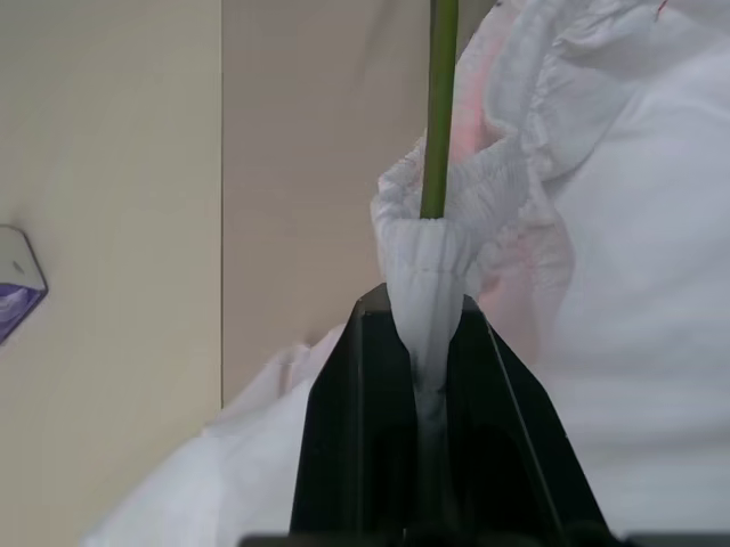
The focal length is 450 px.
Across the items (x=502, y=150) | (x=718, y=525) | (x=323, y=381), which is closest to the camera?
(x=323, y=381)

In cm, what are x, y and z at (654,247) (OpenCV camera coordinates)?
(13.1, -1.3, 19.9)

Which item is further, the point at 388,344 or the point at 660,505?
the point at 660,505

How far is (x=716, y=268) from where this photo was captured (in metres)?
0.187

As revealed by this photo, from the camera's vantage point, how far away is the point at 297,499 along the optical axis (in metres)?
0.057

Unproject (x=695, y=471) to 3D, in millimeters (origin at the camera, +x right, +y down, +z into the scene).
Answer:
(128, 75, 170)

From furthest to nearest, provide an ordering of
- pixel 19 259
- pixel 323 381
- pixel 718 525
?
pixel 19 259 → pixel 718 525 → pixel 323 381

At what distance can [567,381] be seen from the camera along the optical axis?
0.195 metres

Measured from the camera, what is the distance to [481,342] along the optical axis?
6.6 cm

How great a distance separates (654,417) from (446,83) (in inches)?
6.91

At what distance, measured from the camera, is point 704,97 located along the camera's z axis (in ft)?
0.684

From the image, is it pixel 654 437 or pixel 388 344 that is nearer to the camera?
pixel 388 344

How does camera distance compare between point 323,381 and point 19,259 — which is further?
point 19,259

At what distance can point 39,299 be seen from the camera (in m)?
0.364

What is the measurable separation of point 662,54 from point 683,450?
0.604 ft

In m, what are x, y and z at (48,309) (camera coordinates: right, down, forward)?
(-0.256, 0.027, 0.360)

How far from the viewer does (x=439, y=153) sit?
0.073 meters

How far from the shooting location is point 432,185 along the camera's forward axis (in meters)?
0.073

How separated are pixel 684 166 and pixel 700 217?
2.6cm

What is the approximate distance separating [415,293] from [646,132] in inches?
8.22

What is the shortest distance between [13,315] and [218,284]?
0.658 ft

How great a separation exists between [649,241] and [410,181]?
165 millimetres

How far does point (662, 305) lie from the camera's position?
191 mm
